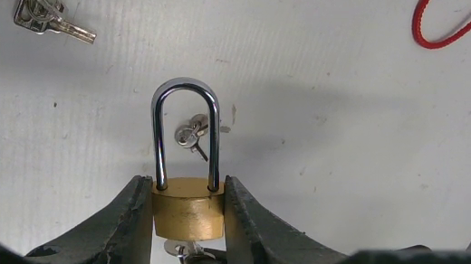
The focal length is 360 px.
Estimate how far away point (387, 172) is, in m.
0.362
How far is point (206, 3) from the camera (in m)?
0.211
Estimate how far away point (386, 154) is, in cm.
34.9
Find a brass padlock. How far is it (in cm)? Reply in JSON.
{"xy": [187, 204], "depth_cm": 14.5}
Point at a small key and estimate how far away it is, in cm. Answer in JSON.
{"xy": [31, 15], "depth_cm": 17.3}
